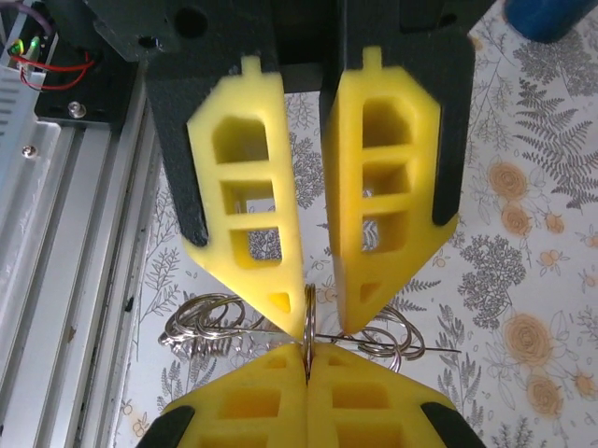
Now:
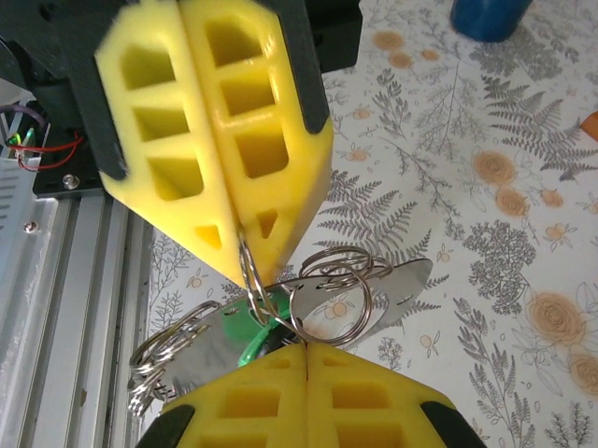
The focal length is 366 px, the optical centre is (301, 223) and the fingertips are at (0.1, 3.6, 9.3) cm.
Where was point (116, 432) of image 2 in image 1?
[100, 371]
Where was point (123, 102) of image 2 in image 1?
[211, 174]
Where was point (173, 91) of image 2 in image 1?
[263, 170]
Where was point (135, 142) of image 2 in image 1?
[218, 214]
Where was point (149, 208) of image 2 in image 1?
[225, 273]
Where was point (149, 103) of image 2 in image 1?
[237, 178]
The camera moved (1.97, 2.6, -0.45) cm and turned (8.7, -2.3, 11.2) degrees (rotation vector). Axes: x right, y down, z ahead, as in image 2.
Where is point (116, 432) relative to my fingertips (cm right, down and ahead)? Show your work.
Match in image 1: (100, 371)
Lens distortion: small
Corrected for the turn = (100, 371) rotated by (-8.7, 2.3, -11.2) degrees = (142, 475)
Shift in y = 475 - 432 = 43 px
Pixels from centre = 475 - 223 = 252 px
Depth = (focal length * move down - pixels from centre * move ahead) / shift = (366 * 2.6 - 252 * (-0.45)) / 43 = (951.6 - (-113.4)) / 43 = 1065 / 43 = 24.8 cm
Right of the camera: about -12.8 cm
Down from the camera: about 14.4 cm
Offset = (right, down, depth) - fingertips = (-12.8, 14.4, 24.8) - (0.1, 3.6, 9.3) = (-12.9, 10.8, 15.5) cm
Between the fingers? no
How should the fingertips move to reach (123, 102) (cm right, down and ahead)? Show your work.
Match in image 1: (211, 174)
Lens distortion: small
Corrected for the turn = (211, 174) rotated by (-8.7, 2.3, -11.2) degrees = (225, 246)
Shift in y = 246 - 102 = 144 px
Pixels from centre = 246 - 223 = 23 px
Depth = (focal length * move down - pixels from centre * move ahead) / shift = (366 * 2.6 - 23 * (-0.45)) / 144 = (951.6 - (-10.35)) / 144 = 961.95 / 144 = 6.7 cm
Right of the camera = (x - centre x) * depth / focal length = (123 - 301) * 6.7 / 366 = -3.3 cm
Down from the camera = (y - centre y) * depth / focal length = (102 - 223) * 6.7 / 366 = -2.2 cm
Offset = (right, down, depth) - fingertips = (-3.3, -2.2, 6.7) - (0.1, 3.6, 9.3) = (-3.4, -5.8, -2.6) cm
Between the fingers? no
